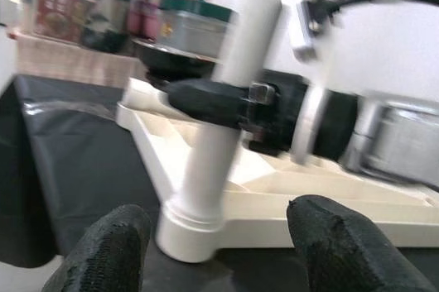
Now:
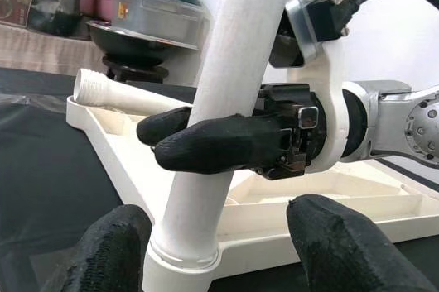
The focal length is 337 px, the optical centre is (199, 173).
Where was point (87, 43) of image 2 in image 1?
[132, 59]
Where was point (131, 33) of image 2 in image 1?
[173, 50]
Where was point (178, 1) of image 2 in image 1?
[218, 21]
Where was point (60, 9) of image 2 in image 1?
[109, 28]
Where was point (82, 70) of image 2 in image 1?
[131, 79]
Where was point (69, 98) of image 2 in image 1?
[119, 102]
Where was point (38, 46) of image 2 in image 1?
[88, 62]
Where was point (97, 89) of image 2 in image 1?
[142, 98]
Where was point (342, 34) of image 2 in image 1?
moved
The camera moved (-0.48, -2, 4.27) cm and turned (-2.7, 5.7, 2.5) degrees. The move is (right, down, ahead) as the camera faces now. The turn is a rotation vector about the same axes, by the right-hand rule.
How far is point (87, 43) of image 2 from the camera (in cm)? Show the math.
Match in image 1: (132, 59)
Lens distortion: small
With the camera's turn undone = (132, 59) rotated by (2.7, -5.7, -2.5) degrees = (89, 42)
Disparity in x = 89 − 87 = 2 px, too small to triangulate
Depth ≈ 134.8 cm
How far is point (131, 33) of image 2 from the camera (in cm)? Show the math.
Match in image 1: (173, 50)
Lens distortion: small
With the camera's turn undone = (173, 50) rotated by (2.7, -5.7, -2.5) degrees = (132, 32)
Disparity in x = 132 − 131 = 1 px, too small to triangulate
Depth ≈ 112.9 cm
